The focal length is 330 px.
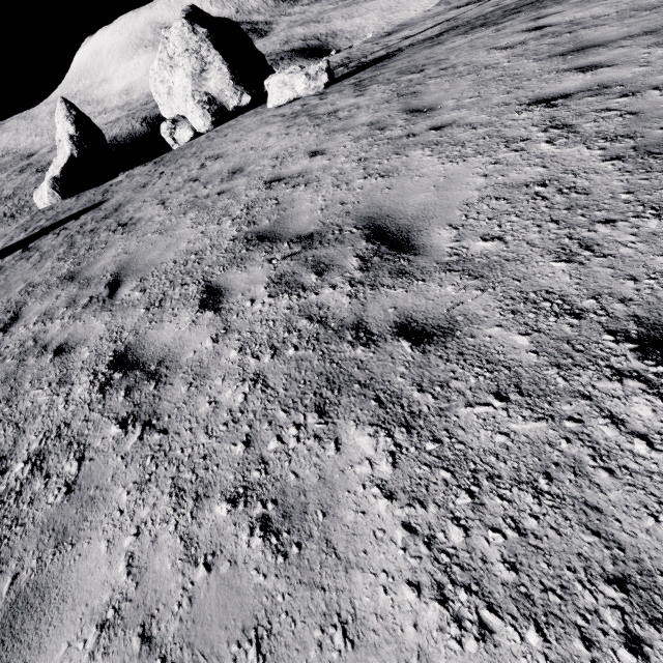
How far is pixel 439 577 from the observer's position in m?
1.32

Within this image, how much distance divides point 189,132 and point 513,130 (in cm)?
2208

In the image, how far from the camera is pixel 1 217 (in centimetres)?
6888

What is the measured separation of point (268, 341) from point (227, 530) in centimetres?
137

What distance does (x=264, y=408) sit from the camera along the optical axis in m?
2.22

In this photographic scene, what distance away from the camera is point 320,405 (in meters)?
2.09

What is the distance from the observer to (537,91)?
14.9 ft

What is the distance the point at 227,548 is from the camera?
5.48 ft

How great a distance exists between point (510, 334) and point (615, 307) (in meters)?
0.58

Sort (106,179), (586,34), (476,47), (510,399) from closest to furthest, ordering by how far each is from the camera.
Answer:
(510,399) < (586,34) < (476,47) < (106,179)

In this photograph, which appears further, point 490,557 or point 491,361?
point 491,361

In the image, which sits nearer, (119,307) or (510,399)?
(510,399)

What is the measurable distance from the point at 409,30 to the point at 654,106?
44.1 m

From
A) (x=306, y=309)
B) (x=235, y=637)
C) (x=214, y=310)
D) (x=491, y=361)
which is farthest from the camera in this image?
(x=214, y=310)

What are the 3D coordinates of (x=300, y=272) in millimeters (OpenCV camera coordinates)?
(-305, -584, 3307)

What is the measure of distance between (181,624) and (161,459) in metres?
0.96

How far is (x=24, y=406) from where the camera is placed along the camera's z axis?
10.7 ft

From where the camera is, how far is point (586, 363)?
1725 millimetres

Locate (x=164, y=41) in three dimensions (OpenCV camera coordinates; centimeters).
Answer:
(-967, -1673, 1916)

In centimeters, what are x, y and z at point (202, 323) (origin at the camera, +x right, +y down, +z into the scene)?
(-126, -8, 323)

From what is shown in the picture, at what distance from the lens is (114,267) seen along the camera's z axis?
5.46 metres

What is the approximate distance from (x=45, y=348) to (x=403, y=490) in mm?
4645

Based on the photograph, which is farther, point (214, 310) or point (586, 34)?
point (586, 34)
